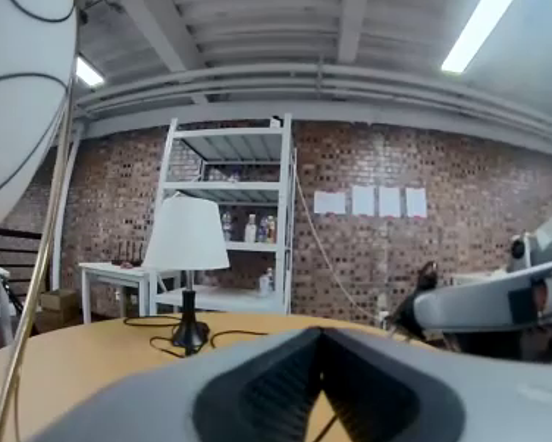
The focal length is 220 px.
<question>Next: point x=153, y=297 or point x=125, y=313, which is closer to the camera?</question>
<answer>point x=153, y=297</answer>
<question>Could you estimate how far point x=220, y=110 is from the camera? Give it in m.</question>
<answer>2.21</answer>
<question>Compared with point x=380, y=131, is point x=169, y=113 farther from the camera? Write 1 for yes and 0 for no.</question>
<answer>1</answer>
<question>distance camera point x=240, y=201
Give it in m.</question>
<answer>2.01</answer>
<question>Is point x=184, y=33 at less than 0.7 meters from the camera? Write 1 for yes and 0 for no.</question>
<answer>0</answer>
